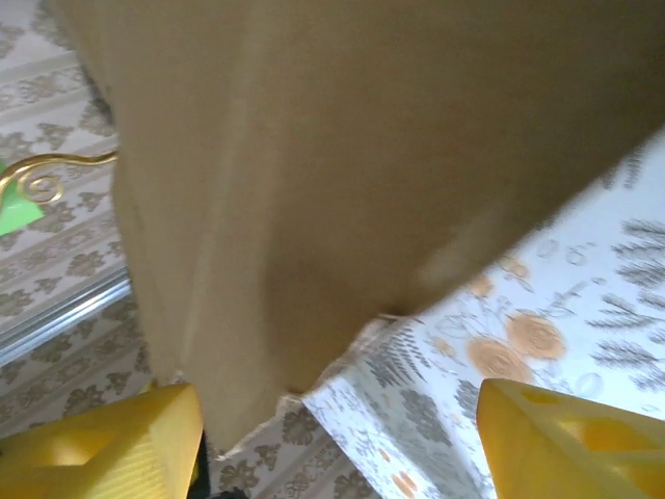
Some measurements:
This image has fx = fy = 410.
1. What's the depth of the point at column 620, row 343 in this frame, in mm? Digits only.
164
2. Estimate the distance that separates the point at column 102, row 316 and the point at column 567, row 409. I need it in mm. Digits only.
911
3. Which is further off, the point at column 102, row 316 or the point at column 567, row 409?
point at column 102, row 316
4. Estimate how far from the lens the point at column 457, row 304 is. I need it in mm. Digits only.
233
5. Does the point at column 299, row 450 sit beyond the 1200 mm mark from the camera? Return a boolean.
False
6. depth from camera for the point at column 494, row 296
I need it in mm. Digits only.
207
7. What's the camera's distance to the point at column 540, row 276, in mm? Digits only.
178
